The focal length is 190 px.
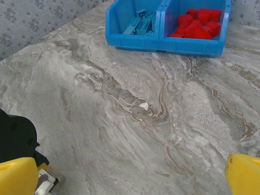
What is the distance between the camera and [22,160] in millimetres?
85

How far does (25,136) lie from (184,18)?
538 millimetres

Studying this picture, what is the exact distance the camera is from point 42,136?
40.3cm

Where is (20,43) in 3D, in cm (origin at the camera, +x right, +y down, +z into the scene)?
(-41.4, -20.5, 71.6)

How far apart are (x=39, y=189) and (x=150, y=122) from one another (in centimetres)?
22.0

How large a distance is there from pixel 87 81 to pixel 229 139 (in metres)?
0.348

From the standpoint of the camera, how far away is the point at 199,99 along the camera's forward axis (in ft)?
1.326

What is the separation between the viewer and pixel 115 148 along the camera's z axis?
1.181 ft

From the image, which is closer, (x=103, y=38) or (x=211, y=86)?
(x=211, y=86)

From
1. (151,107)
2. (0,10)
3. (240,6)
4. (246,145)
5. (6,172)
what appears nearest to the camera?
(6,172)

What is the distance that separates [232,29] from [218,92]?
26.6cm

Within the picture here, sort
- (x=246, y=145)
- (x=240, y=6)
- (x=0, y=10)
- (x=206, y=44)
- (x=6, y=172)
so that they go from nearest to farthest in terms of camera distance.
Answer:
1. (x=6, y=172)
2. (x=246, y=145)
3. (x=206, y=44)
4. (x=240, y=6)
5. (x=0, y=10)

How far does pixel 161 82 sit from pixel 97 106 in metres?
0.159

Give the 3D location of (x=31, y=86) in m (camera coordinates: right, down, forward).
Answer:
(-0.270, -0.030, 0.522)

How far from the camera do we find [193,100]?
40.5 cm

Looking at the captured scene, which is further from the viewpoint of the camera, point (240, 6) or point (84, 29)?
point (84, 29)

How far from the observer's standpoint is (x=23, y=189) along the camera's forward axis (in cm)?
8.4

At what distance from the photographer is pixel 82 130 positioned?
0.397 m

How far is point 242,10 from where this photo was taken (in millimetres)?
558

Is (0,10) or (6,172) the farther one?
(0,10)

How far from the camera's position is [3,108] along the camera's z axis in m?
0.481

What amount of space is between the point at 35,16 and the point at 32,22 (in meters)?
0.022

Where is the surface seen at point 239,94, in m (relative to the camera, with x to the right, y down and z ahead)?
(0.228, -0.006, 0.396)
